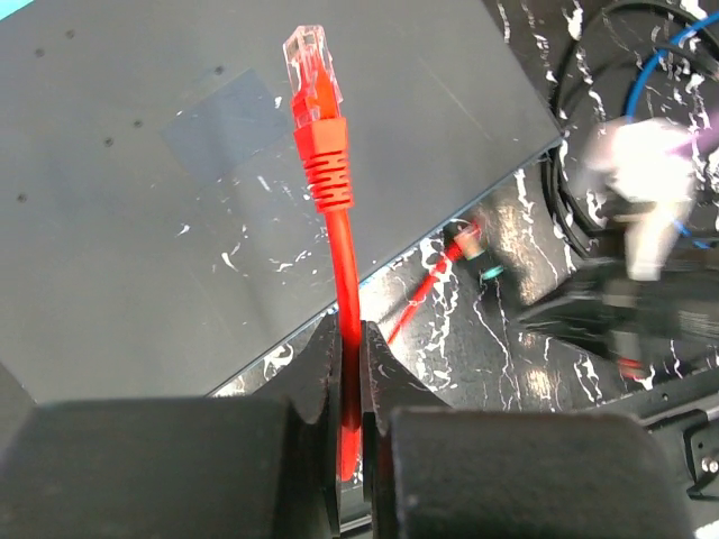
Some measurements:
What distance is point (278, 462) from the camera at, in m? 0.043 metres
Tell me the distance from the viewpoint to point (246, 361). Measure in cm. 32.3 centimetres
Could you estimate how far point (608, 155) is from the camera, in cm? 21.6 centimetres
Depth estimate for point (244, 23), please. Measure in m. 0.309 metres
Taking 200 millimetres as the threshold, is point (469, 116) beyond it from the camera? Yes
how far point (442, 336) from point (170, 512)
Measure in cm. 37.7 centimetres
